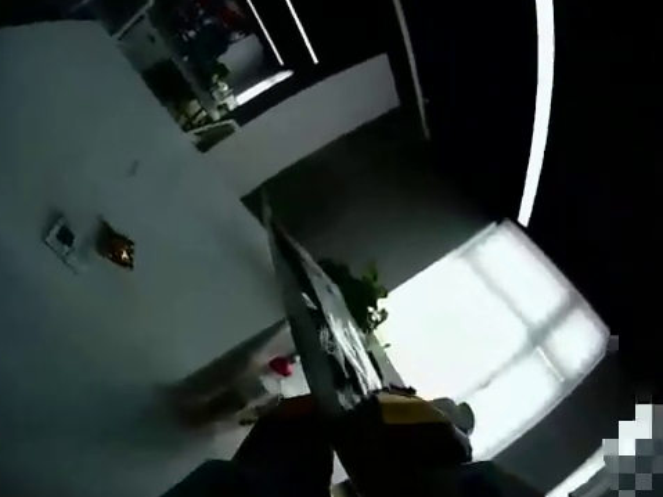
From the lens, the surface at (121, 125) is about 0.50 metres away.
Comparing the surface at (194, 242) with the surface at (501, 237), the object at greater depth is the surface at (501, 237).
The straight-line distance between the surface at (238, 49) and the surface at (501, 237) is 5.38 metres.
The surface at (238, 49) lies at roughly 4.43 metres from the camera.
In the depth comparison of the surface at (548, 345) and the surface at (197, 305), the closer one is the surface at (197, 305).
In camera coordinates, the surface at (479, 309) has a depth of 2.38 metres.
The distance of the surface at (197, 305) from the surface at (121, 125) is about 0.45 metres.
